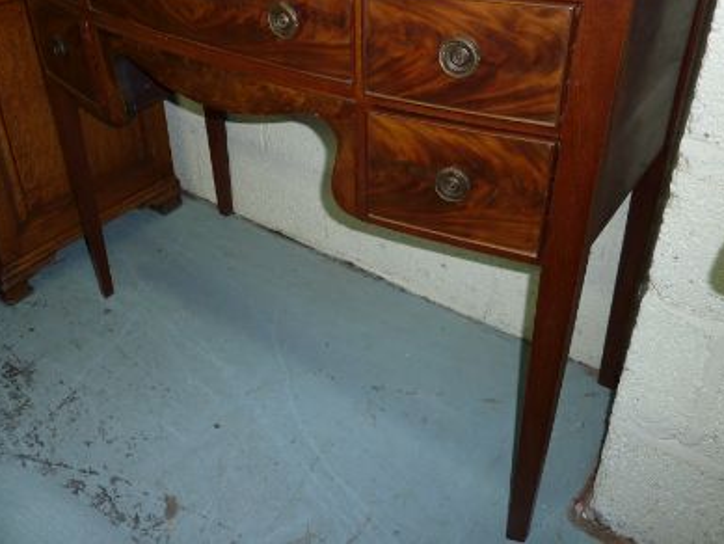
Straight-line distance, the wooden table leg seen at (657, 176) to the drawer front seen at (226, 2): 0.7 m.
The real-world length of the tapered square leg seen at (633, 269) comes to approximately 0.4 m.
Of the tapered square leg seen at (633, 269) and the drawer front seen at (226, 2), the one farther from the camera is the tapered square leg.
